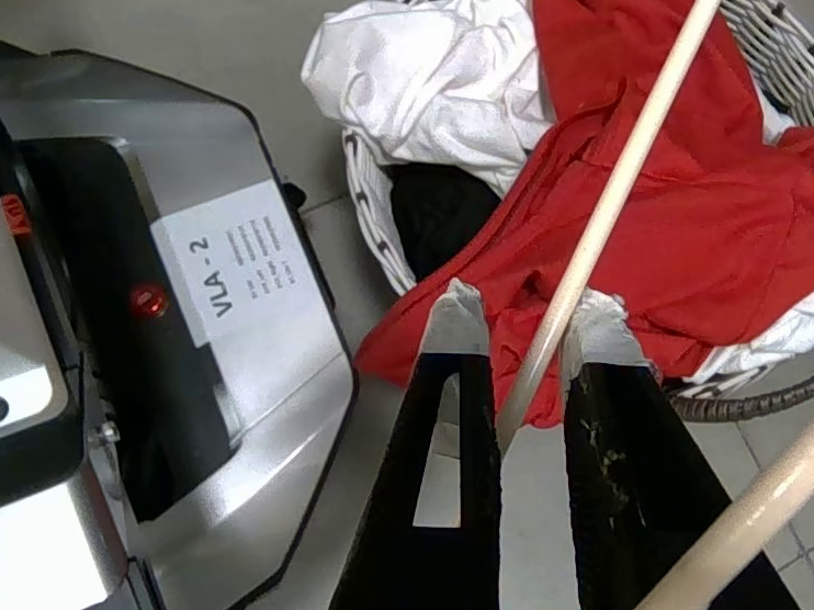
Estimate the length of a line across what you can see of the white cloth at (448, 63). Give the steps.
Actual span ≈ 15.6 cm
Edge pixels: (306, 56), (537, 68)
Span in the image = √((537 - 306)² + (68 - 56)²) = 231 px
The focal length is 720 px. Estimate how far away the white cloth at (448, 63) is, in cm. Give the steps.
Depth = focal length × actual span / span in the image = 720 × 15.6 / 231 = 48.6 cm
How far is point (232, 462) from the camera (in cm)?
51.0
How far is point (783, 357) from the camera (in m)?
0.441
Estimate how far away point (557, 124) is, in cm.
44.0
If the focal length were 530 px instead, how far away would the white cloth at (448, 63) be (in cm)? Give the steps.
Depth = focal length × actual span / span in the image = 530 × 15.6 / 231 = 35.8 cm
